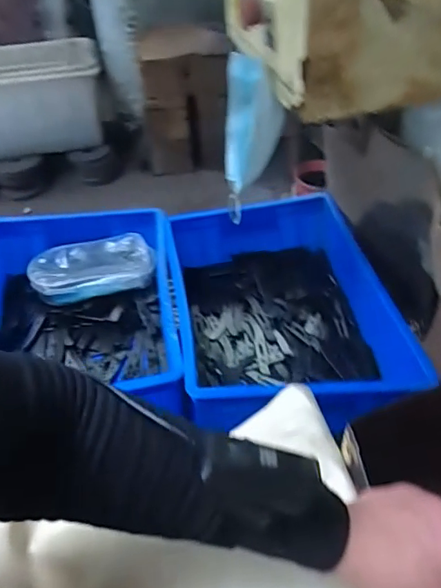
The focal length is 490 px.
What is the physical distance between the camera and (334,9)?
41.7 cm

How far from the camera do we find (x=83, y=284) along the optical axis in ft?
2.63

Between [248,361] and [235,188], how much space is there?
0.26m

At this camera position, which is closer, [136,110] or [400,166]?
[400,166]

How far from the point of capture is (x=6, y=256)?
2.826ft

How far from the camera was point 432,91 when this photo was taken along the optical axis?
1.606 feet

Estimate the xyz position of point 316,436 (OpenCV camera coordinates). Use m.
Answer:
(0.090, 0.130, 0.460)

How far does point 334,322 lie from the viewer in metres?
0.79

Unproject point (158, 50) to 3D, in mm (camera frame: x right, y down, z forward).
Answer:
(-279, -1116, 2203)

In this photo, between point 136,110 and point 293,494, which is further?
point 136,110

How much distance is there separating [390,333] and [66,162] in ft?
6.15

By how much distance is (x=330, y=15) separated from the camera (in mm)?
416

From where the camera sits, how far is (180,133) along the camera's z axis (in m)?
2.16

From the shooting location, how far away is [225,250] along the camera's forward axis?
915 millimetres

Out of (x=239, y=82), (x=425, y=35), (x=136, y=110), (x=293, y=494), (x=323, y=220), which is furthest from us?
(x=136, y=110)

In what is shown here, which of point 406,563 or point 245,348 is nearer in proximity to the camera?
point 406,563

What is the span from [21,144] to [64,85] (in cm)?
33.1

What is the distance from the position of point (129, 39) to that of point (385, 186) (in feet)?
6.86

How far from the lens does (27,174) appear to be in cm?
221.1

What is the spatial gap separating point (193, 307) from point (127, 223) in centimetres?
19.4

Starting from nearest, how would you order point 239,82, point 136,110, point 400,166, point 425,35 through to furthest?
point 425,35
point 239,82
point 400,166
point 136,110

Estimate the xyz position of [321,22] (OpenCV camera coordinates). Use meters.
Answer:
(0.090, -0.241, 0.421)

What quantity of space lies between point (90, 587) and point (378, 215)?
23.62 inches
